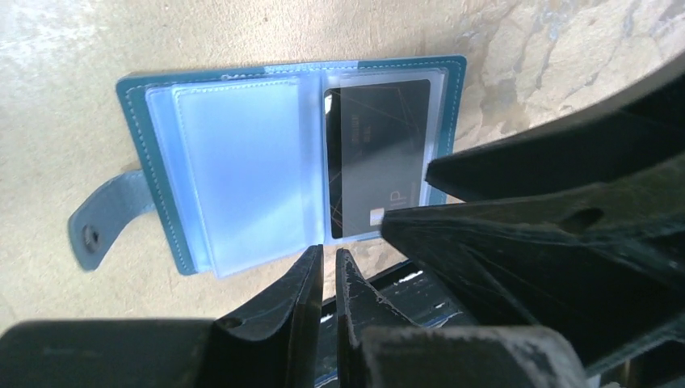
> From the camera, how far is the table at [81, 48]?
0.130 m
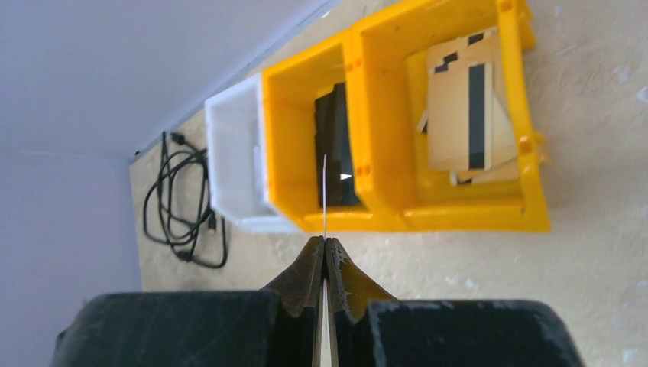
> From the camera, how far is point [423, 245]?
0.321 m
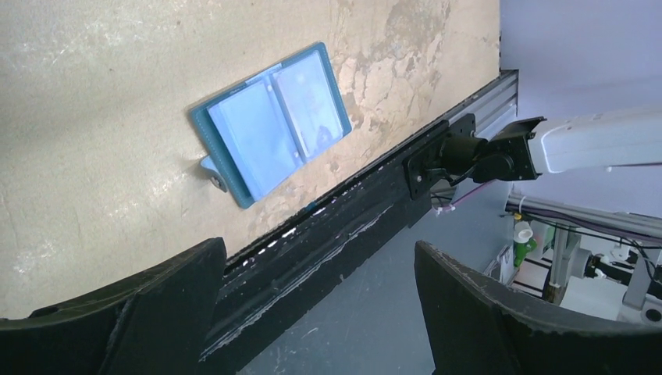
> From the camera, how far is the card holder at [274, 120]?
0.316 m
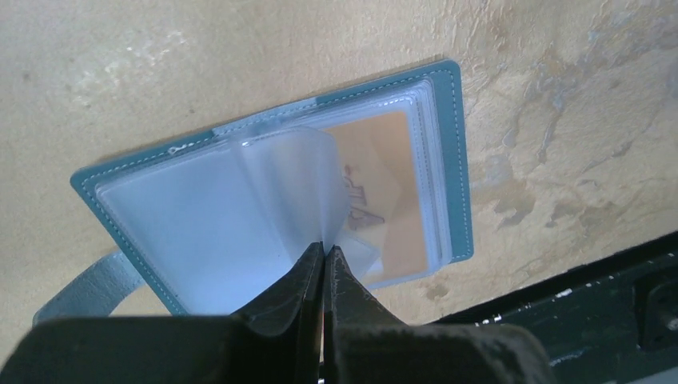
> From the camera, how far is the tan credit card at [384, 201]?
0.165 m
